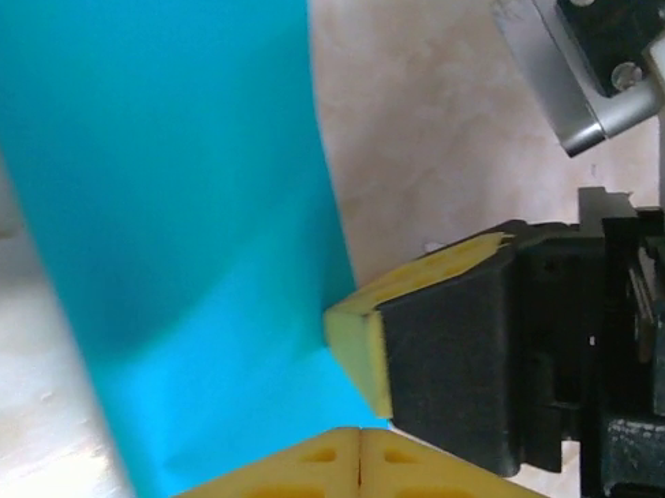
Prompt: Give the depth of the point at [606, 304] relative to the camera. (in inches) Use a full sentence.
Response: Seen from the camera, the point at [606, 304] lies at a depth of 4.9 inches.

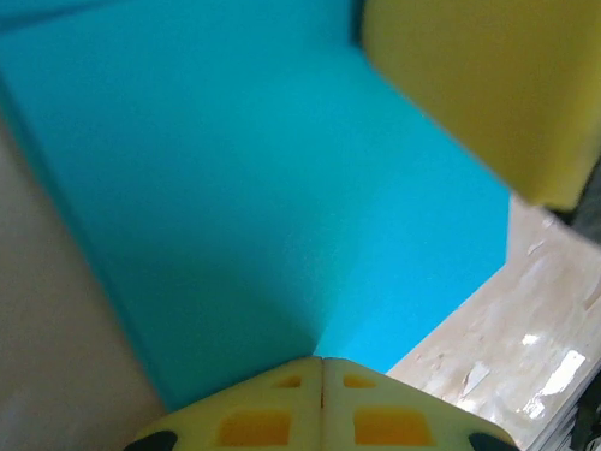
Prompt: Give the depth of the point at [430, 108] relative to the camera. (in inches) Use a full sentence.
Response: Seen from the camera, the point at [430, 108] lies at a depth of 2.5 inches.

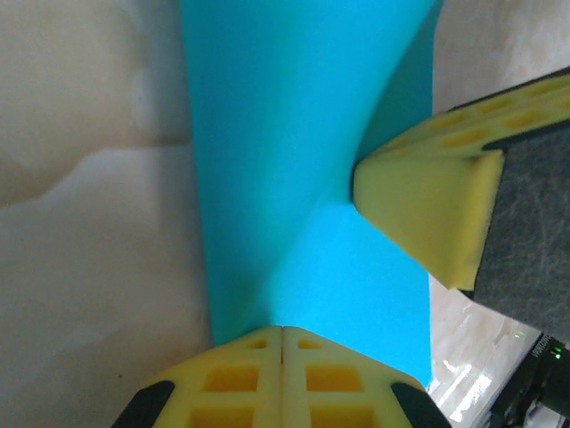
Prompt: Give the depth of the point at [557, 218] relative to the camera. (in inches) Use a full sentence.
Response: Seen from the camera, the point at [557, 218] lies at a depth of 2.7 inches.

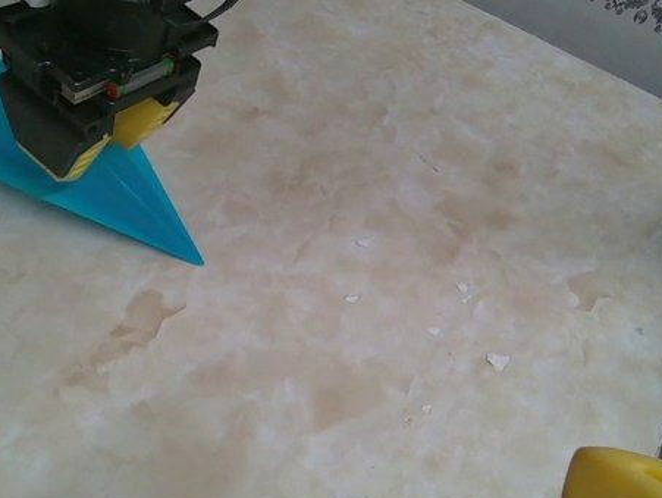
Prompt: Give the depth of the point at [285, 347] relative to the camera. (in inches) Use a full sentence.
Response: Seen from the camera, the point at [285, 347] lies at a depth of 13.1 inches.

